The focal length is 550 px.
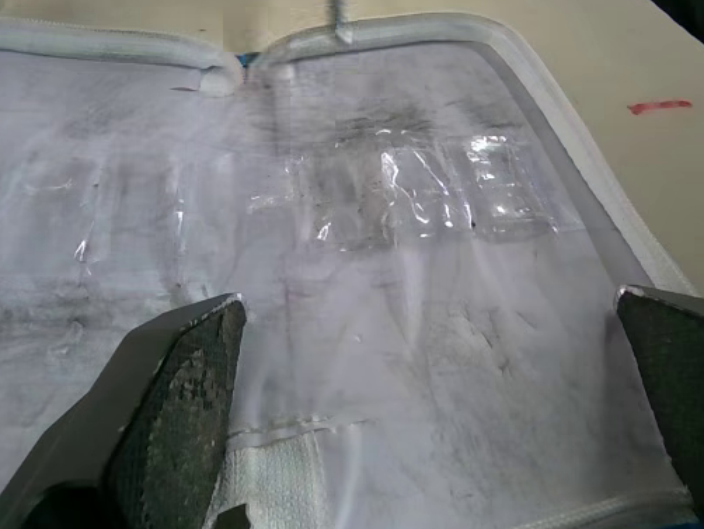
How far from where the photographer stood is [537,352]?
3.82 inches

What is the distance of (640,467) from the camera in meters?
0.082

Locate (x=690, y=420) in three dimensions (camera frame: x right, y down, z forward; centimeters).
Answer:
(4.9, 2.3, 7.7)

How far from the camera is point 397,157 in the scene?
12.9 cm

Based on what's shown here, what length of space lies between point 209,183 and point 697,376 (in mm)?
100

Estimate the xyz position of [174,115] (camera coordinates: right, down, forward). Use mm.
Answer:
(-46, -38, 143)

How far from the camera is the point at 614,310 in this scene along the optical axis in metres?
0.102

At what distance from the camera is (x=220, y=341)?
9.1cm

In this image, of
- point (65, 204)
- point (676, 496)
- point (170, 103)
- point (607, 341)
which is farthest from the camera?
point (170, 103)

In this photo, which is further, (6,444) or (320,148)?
(320,148)

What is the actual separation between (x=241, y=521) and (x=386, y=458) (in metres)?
0.023

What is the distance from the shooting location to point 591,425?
3.48 inches

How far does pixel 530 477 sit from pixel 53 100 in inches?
5.61

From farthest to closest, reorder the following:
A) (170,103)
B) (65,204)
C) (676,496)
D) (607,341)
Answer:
1. (170,103)
2. (65,204)
3. (607,341)
4. (676,496)

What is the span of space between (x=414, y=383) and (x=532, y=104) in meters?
0.090

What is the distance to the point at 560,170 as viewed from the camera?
12.7 centimetres

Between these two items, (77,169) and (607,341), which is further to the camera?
(77,169)

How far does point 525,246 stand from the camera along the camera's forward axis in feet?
0.365

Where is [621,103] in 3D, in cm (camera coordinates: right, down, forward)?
(7.9, -4.7, 15.7)

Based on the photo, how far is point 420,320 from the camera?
102 mm

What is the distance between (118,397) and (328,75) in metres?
0.117

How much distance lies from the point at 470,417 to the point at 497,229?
41 mm
